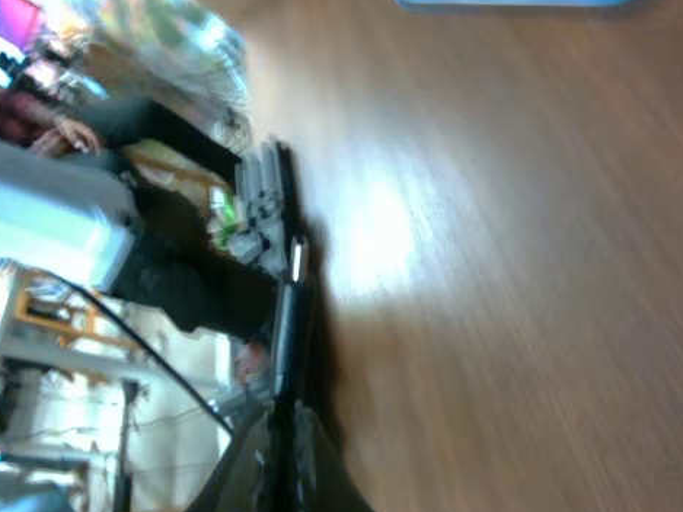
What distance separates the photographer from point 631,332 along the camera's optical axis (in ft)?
0.787

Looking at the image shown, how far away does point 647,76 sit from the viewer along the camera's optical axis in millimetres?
277

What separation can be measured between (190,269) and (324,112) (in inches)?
9.75

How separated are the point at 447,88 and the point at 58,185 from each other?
0.943 ft

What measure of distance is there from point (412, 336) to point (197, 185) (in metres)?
1.769

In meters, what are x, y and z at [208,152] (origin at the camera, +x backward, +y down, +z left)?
(-1.643, -0.371, 0.473)

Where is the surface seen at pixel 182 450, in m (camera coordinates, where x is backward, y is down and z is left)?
(-1.590, 0.678, 0.553)

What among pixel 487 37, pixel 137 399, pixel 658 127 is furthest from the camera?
pixel 137 399

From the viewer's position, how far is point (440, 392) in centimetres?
29.5

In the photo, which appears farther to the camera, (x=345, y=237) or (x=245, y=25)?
(x=245, y=25)

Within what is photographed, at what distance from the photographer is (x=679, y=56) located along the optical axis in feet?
0.887

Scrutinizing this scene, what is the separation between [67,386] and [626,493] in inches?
94.18

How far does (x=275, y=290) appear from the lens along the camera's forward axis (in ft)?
1.272

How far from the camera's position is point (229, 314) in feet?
1.163

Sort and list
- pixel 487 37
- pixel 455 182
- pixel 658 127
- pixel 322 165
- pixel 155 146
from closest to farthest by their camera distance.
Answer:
pixel 658 127 < pixel 455 182 < pixel 487 37 < pixel 322 165 < pixel 155 146

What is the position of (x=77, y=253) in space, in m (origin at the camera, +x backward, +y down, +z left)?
(-0.262, -0.001, 0.155)

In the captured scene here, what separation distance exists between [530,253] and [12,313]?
1358 millimetres

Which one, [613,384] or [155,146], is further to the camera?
[155,146]

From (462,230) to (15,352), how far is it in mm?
1330

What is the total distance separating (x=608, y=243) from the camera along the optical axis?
26.0 centimetres

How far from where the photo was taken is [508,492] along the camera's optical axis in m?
0.250

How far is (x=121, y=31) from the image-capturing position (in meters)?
2.191

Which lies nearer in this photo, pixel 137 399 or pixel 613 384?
pixel 613 384
